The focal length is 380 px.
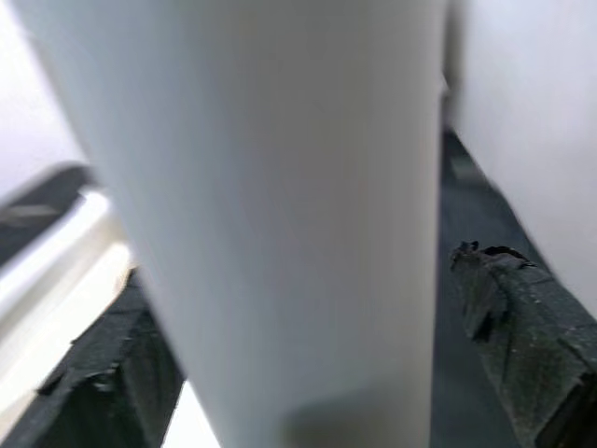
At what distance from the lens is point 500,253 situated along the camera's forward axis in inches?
3.57

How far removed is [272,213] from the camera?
0.048 metres

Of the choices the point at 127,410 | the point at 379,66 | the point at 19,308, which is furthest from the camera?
the point at 19,308

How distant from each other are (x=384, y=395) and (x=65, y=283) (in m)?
0.419

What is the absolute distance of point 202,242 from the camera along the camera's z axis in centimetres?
5.3

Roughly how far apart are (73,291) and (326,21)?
0.448 metres

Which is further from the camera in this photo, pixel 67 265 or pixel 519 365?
pixel 67 265

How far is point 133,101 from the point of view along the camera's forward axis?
0.147 feet

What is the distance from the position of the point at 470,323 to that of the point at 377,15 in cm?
7.5

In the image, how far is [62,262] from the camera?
40.4 centimetres

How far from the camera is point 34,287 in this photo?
37.0 centimetres

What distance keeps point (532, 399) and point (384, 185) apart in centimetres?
5.2

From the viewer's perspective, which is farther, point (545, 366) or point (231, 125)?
point (545, 366)

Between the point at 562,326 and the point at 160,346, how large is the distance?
0.069m

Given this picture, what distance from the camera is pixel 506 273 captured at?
7.9 cm

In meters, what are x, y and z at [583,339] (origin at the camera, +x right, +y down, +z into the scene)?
(0.046, 0.019, 0.061)

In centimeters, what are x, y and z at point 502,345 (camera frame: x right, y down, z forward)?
(4.1, 2.5, 7.7)

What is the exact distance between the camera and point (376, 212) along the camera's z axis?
5.0cm

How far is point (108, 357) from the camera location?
0.060 metres

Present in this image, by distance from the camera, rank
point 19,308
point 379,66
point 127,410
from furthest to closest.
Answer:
point 19,308, point 127,410, point 379,66

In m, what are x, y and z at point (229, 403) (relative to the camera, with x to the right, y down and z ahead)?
(-0.012, 0.032, 0.067)

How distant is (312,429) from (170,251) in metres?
0.038

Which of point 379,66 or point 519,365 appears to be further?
point 519,365
